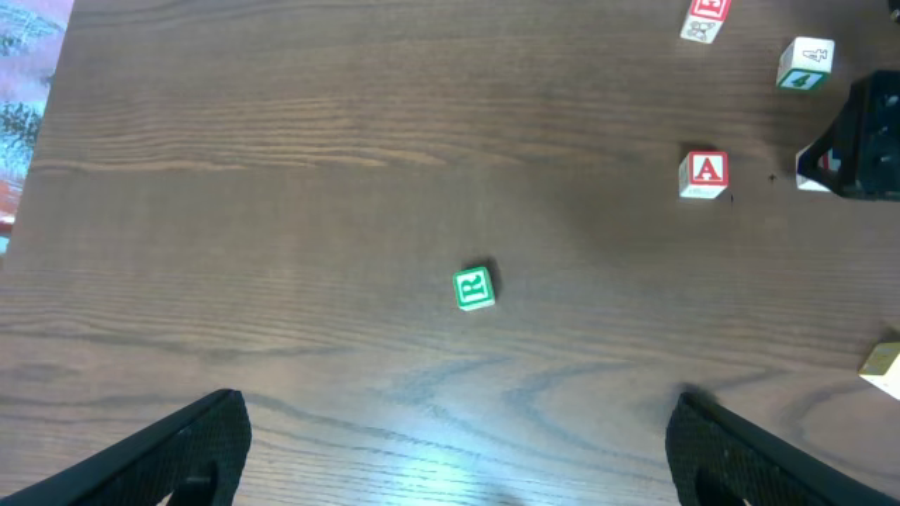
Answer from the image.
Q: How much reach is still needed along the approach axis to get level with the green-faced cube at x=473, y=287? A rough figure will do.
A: 26 cm.
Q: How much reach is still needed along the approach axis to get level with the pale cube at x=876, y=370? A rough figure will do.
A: 19 cm.
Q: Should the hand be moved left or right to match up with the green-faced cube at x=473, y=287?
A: Right.
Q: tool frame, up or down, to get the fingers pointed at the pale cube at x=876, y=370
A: Down.
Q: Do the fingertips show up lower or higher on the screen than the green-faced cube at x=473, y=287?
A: Lower.
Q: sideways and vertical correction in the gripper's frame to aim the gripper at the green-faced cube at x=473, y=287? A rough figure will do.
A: 2 cm right and 12 cm down.
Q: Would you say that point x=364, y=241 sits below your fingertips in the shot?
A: No.
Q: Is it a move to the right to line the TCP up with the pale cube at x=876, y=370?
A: Yes.
